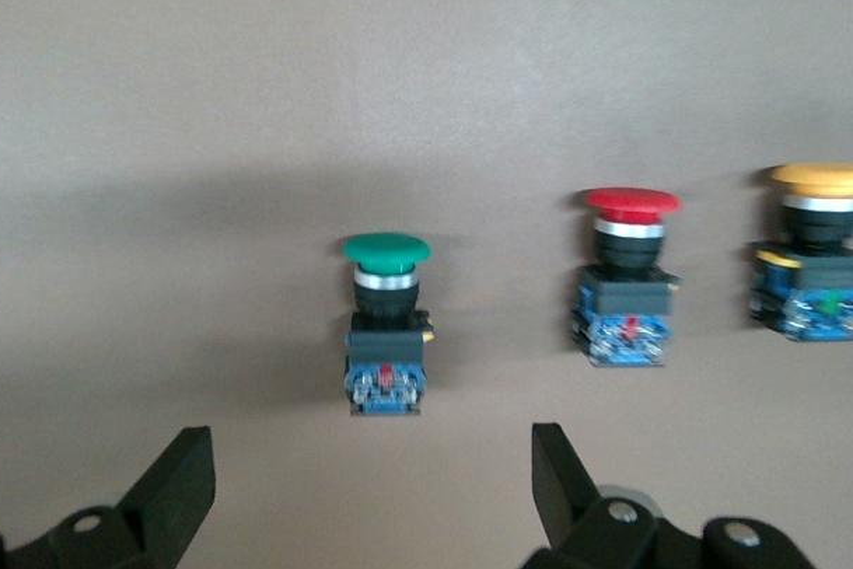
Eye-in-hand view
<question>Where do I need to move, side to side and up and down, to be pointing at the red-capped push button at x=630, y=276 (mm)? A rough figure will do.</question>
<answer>right 109 mm and up 33 mm</answer>
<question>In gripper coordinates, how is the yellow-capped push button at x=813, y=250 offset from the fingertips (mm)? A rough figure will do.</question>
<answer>right 191 mm, up 45 mm and forward 78 mm</answer>
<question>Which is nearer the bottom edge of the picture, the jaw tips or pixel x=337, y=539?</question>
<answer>pixel x=337, y=539</answer>
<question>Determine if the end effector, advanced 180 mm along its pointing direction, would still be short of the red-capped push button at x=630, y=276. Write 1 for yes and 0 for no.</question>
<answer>0</answer>
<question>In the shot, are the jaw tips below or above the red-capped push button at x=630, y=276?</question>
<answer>below</answer>
